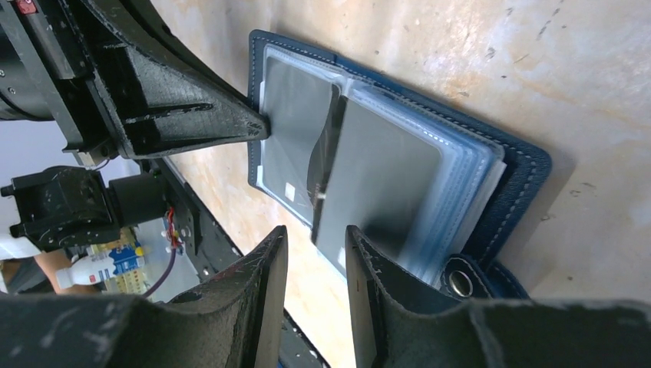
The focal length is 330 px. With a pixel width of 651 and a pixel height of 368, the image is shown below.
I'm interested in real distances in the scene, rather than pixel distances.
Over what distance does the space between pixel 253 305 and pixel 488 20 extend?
0.11 m

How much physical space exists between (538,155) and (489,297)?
0.156 ft

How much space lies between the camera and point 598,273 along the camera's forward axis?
0.10m

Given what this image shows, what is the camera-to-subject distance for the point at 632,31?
0.08 meters

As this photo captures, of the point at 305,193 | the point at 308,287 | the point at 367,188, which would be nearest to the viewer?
the point at 367,188

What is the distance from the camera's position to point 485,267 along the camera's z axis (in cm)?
11.6

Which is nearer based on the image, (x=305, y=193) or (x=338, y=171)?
(x=338, y=171)

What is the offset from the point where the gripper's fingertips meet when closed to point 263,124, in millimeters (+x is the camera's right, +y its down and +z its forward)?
(-32, -56, 43)

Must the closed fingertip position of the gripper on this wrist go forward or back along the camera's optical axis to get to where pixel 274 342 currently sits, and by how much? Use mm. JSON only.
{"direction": "back", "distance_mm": 44}

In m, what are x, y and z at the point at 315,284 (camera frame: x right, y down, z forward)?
(-0.007, 0.067, 0.225)

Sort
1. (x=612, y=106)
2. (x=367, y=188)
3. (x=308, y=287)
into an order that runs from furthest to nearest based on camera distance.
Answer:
(x=308, y=287) → (x=367, y=188) → (x=612, y=106)

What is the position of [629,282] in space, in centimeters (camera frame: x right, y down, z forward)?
(8.6, 2.7, 9.3)

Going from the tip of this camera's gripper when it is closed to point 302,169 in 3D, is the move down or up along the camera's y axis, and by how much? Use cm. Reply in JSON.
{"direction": "up", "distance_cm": 3.0}

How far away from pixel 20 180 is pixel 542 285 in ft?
1.47

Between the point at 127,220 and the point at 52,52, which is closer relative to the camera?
the point at 52,52

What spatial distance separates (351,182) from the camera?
15.5 centimetres

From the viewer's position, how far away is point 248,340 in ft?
0.22

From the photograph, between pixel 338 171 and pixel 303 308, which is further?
pixel 303 308

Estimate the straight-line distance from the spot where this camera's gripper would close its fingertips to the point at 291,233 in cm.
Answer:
8.9

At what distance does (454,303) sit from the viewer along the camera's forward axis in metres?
0.07

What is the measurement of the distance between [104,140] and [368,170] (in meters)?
0.15

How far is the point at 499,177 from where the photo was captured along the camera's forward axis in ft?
0.35

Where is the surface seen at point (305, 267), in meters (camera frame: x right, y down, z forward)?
(-0.014, 0.057, 0.231)

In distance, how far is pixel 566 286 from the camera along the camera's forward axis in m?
0.10

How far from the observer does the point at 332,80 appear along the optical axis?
149 millimetres

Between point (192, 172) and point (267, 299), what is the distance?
31.6 centimetres

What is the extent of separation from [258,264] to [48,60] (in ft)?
0.50
